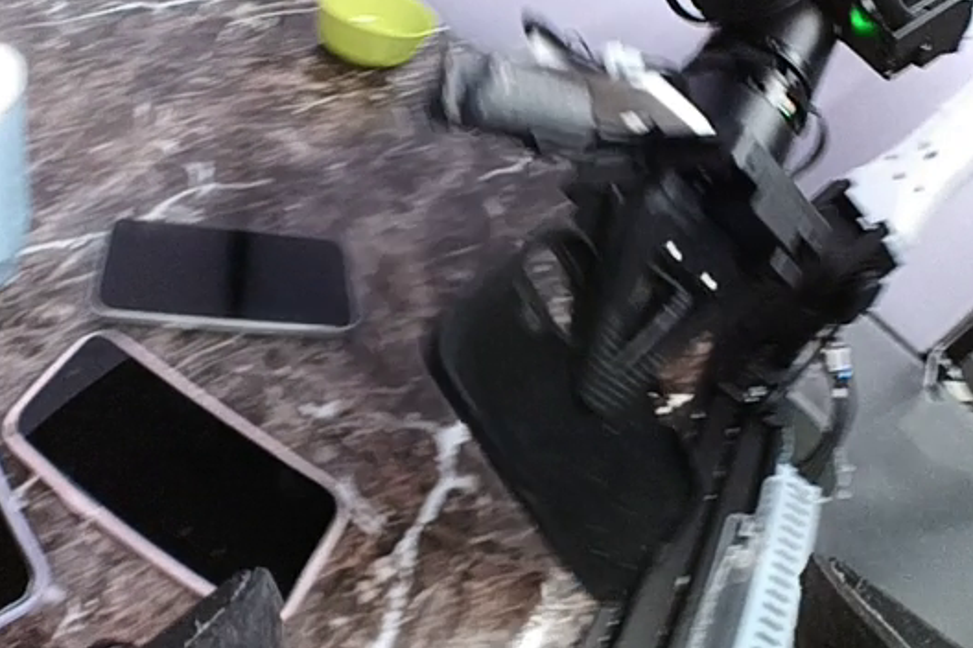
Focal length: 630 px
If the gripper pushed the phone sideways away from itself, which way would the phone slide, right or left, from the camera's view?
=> left
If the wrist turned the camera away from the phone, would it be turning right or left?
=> right
